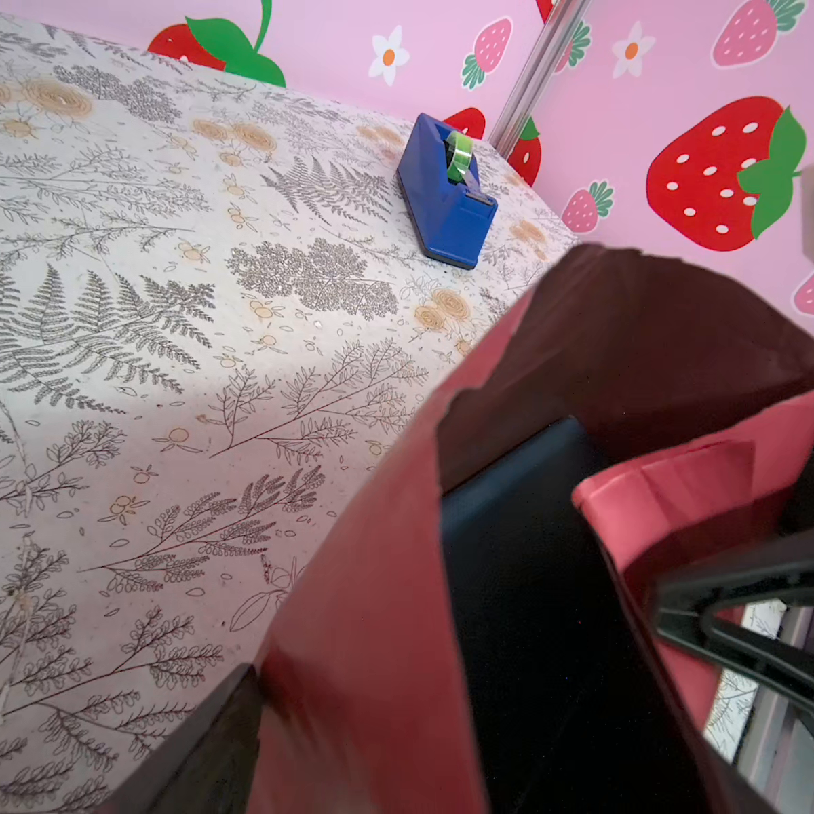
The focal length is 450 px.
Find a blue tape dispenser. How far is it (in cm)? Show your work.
Pixel: (450, 207)
Edges: (420, 115), (474, 265)
Size in pixels = sqrt((474 - 420)**2 + (265 - 115)**2) = 159 px
Actual size ~ 16.5 cm
Distance from the camera = focal length * actual size / size in pixels = 450 * 16.5 / 159 = 46.7 cm
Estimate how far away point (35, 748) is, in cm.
15.0
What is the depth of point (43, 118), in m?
0.319
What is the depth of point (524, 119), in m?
0.798
